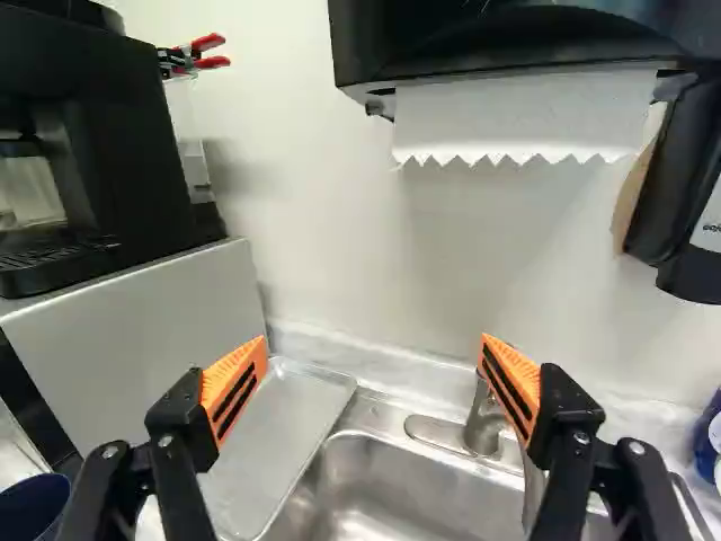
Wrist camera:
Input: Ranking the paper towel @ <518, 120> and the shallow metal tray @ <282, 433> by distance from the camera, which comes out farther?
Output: The shallow metal tray
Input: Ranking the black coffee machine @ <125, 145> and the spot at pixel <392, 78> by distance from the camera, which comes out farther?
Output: The black coffee machine @ <125, 145>
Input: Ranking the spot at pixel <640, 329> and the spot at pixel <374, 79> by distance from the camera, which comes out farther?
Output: The spot at pixel <640, 329>
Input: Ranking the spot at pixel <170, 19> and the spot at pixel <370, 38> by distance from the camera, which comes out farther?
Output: The spot at pixel <170, 19>
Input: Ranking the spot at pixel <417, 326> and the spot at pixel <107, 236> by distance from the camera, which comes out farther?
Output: The spot at pixel <417, 326>
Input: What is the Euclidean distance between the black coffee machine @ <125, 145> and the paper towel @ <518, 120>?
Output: 48.1 cm
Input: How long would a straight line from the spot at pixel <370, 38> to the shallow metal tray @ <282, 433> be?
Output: 57.4 cm
